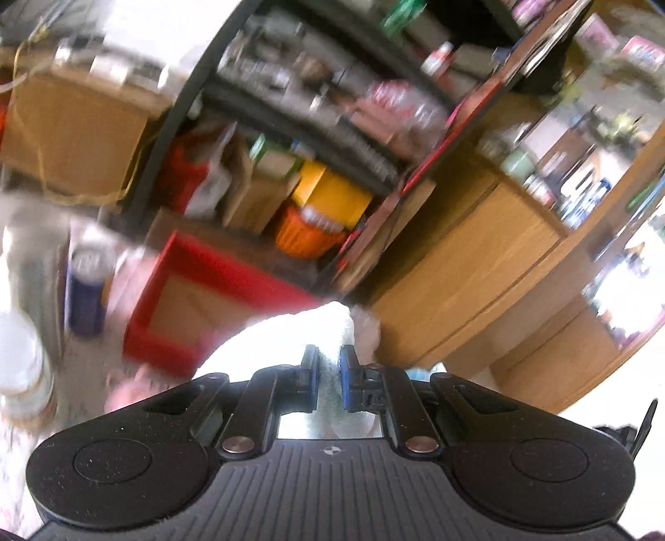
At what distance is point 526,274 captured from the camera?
65.1cm

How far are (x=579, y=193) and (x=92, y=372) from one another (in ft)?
3.670

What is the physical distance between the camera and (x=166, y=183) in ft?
2.316

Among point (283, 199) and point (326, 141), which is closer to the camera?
point (326, 141)

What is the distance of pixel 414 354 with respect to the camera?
0.851m

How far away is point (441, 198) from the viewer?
972 mm

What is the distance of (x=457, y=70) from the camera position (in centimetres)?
72.0

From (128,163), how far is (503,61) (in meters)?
0.895

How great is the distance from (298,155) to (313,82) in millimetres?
249

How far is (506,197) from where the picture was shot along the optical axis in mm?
760

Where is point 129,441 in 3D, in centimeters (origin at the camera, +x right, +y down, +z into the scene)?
(-4.6, 3.7, 5.3)

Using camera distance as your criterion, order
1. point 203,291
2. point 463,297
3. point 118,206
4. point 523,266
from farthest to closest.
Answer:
point 463,297, point 523,266, point 118,206, point 203,291

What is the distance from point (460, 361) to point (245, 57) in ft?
2.993

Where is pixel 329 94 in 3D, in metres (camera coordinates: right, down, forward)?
(-0.004, -0.439, 0.638)

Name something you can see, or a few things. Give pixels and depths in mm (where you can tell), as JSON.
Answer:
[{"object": "pale fluffy cloth", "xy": [287, 336]}, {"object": "red box", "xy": [182, 291], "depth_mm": 440}]

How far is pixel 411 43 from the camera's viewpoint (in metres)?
0.760

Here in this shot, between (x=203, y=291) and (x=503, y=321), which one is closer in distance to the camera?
(x=203, y=291)

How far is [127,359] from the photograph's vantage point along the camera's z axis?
314mm
